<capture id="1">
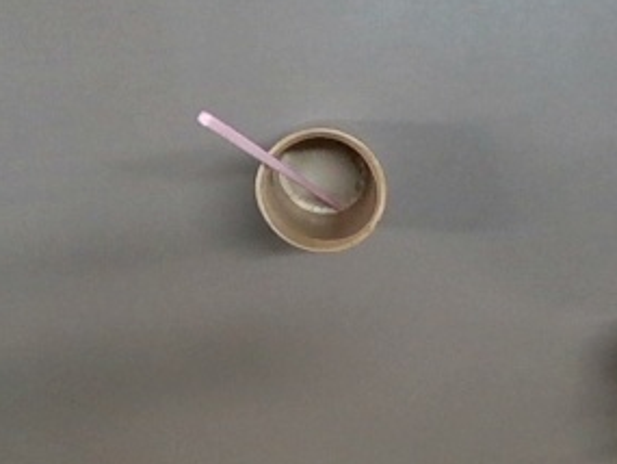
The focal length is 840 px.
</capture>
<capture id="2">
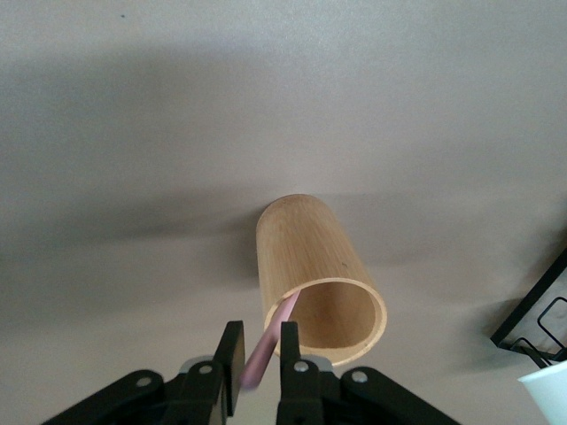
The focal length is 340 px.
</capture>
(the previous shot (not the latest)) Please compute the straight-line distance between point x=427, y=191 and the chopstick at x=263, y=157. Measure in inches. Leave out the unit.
7.3

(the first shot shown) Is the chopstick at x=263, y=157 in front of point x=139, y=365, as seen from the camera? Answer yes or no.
Yes.

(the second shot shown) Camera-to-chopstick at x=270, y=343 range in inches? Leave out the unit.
6.6

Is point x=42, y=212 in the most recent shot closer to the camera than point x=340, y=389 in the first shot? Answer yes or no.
Yes.

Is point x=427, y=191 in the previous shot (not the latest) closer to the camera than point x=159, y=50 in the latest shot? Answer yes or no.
No.

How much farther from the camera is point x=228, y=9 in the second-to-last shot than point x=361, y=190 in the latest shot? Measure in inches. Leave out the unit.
12.3

